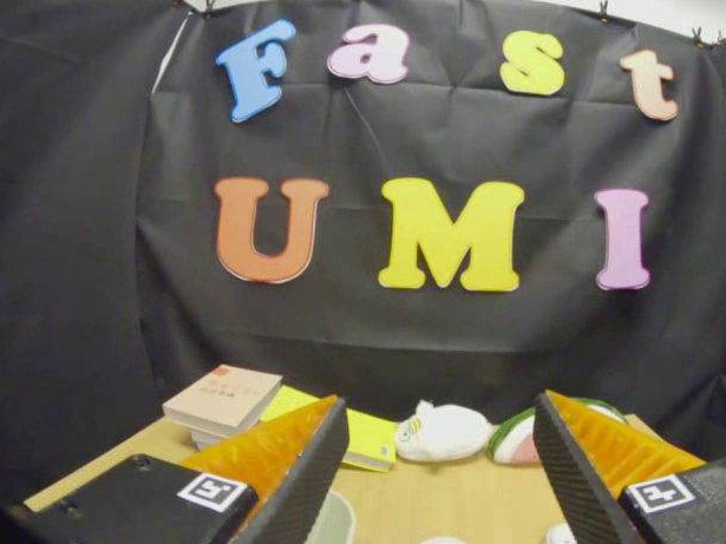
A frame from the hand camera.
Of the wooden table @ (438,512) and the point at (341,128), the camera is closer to the wooden table @ (438,512).
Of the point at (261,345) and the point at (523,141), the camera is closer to the point at (523,141).
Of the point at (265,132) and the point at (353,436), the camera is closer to the point at (353,436).
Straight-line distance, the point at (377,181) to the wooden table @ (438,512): 85 centimeters.
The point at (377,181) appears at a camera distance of 94 centimeters.
